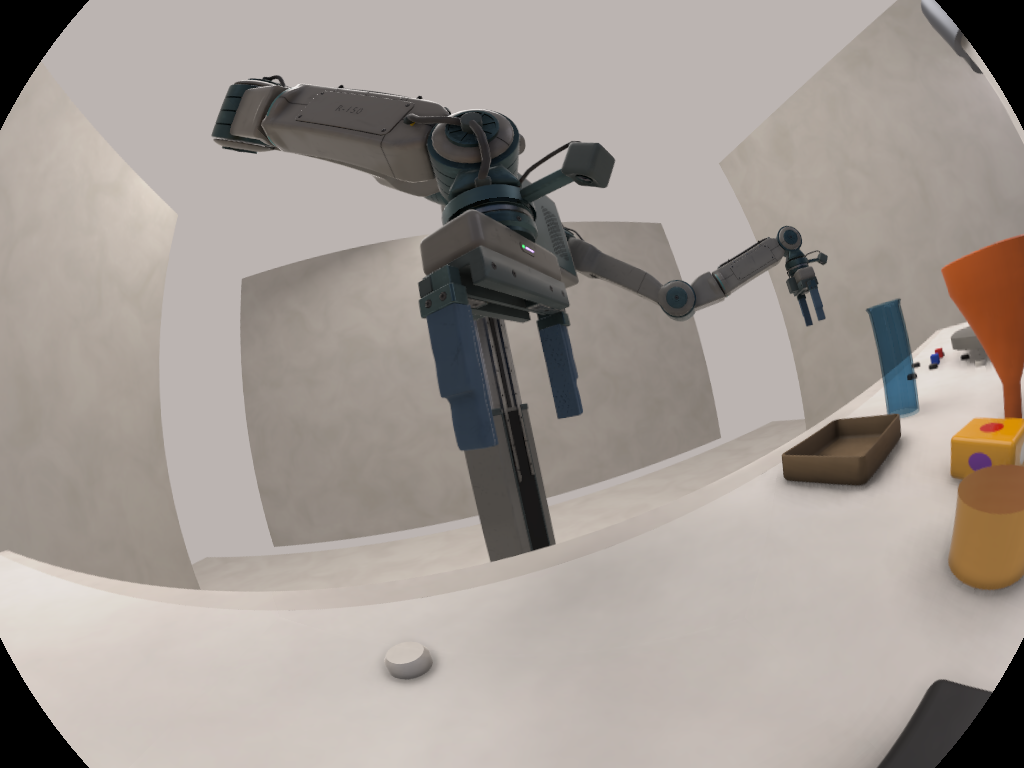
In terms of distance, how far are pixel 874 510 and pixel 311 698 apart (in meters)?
0.33

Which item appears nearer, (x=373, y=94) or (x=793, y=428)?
(x=373, y=94)

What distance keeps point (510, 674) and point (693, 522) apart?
7.30 inches

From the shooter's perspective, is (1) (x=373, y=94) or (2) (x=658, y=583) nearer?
(2) (x=658, y=583)

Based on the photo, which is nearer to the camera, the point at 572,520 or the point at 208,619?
the point at 208,619

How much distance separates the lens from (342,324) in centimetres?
317.4

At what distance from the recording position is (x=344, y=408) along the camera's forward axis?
3079 mm

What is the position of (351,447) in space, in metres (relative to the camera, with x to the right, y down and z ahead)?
(-1.551, 0.614, 3.045)

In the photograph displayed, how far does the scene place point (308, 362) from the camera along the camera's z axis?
10.037ft

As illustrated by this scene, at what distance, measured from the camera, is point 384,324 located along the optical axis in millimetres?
3257

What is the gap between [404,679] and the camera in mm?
115

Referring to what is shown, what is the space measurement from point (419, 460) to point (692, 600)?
10.609 ft

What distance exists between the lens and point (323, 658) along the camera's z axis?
12.8 centimetres

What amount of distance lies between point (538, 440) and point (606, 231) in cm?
267.4

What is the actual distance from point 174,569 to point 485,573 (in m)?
2.60

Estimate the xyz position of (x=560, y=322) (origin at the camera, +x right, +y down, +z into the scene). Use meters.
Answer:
(0.039, -0.050, 0.274)

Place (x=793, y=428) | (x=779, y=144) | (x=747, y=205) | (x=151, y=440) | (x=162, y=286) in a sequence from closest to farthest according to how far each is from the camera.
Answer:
(x=151, y=440), (x=162, y=286), (x=779, y=144), (x=747, y=205), (x=793, y=428)

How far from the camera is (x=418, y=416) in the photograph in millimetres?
3209

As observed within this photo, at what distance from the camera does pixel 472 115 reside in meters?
0.19

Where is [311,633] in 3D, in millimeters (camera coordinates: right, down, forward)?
(-129, 161, 154)

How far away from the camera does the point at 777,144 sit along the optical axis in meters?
1.95

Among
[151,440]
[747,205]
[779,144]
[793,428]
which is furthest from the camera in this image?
[793,428]

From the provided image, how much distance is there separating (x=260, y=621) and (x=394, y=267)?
11.940 feet
